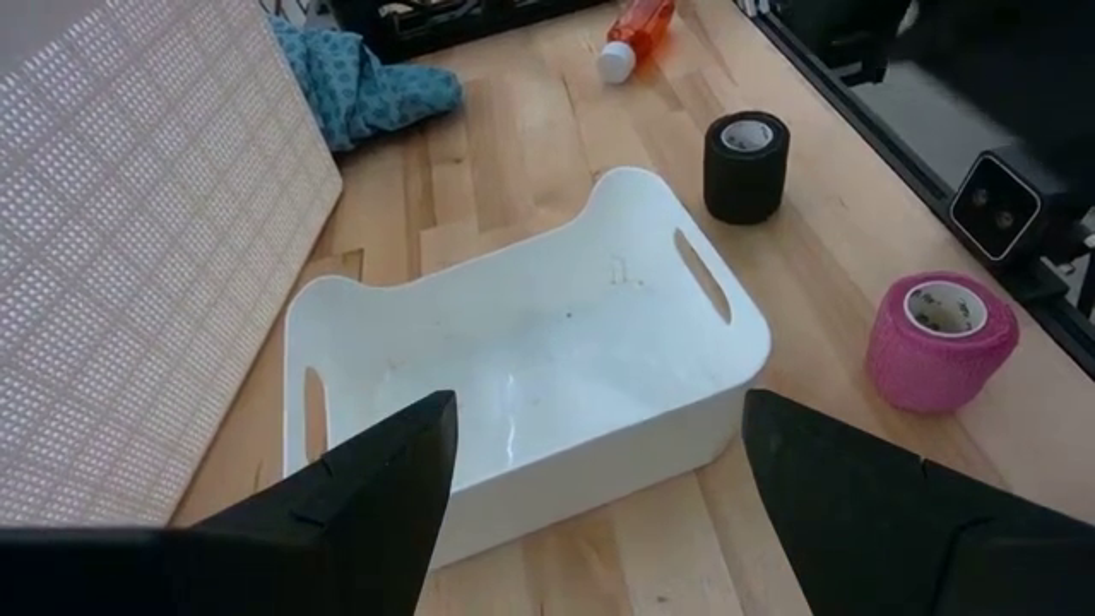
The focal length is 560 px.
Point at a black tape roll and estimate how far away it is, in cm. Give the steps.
Location: (748, 165)
Edge pixels: (746, 112), (746, 225)
Size in the image = 225 - 112 = 113 px
Actual size ≈ 6.8 cm
Depth = focal length * actual size / size in the image = 560 * 6.8 / 113 = 33.7 cm
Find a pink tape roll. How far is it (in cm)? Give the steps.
Location: (936, 344)
Edge pixels: (884, 401), (981, 283)
Size in the image = sqrt((981 - 884)^2 + (401 - 283)^2) = 153 px
Actual size ≈ 6.6 cm
Depth = focal length * actual size / size in the image = 560 * 6.6 / 153 = 24.2 cm
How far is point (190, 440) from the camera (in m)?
0.31
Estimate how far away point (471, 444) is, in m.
0.29
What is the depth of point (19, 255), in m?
0.22
